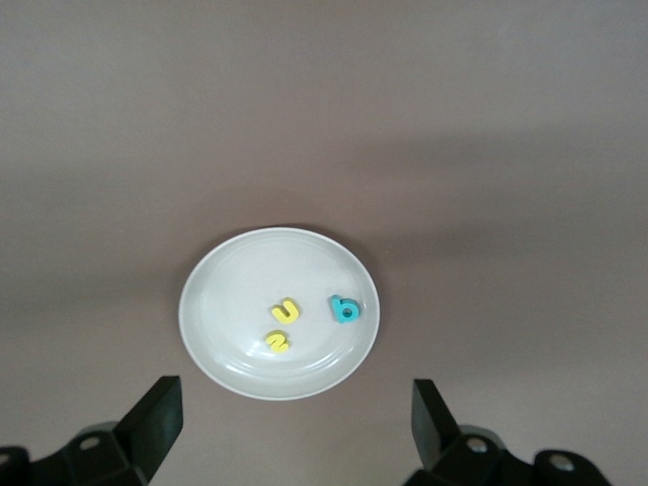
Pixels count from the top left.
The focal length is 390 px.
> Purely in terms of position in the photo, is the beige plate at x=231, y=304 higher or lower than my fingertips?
The beige plate at x=231, y=304 is higher in the photo.
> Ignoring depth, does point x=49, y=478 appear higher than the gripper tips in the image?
No.
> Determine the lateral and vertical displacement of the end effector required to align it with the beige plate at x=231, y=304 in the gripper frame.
3 inches to the left, 1 inch down.
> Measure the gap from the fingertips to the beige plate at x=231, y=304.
10 inches.
